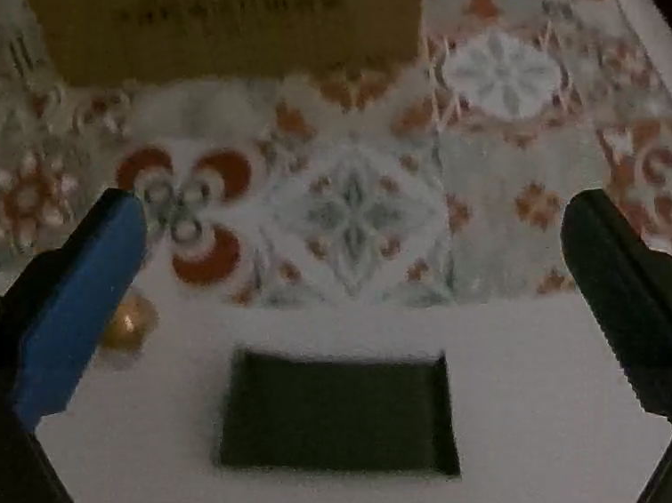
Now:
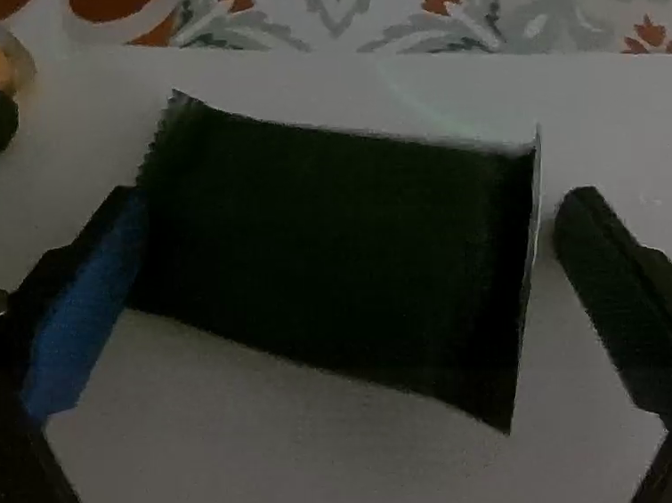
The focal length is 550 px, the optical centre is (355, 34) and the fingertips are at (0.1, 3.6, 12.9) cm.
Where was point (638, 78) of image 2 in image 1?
[543, 313]
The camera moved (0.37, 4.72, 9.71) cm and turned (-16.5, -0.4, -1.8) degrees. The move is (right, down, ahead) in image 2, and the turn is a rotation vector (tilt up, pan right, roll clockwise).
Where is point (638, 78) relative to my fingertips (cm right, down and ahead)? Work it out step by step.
Same point in image 1: (543, 313)
Lens distortion: large, but it has little effect on this depth
Without the rotation = (543, 313) rotated by (16.5, 0.4, 1.8) degrees = (524, 140)
Disparity in x = 524 − 638 = -114 px
Pixels from centre = 524 − 355 = 169 px
Depth = (focal length × move right − pixels from centre × move ahead) / disparity = (550 × 0.37 − 169 × 9.71) / (-114) = (203.5 − 1640.99) / (-114) = -1437.49 / (-114) = 12.6 cm
Right of the camera ≈ 7.2 cm
Down from the camera ≈ 1.1 cm
Offset = (right, down, depth) − fingertips = (7.2, 1.1, 12.6) − (0.1, 3.6, 12.9) = (7.1, -2.5, -0.3) cm
Would closing now pinch that exact spot? no
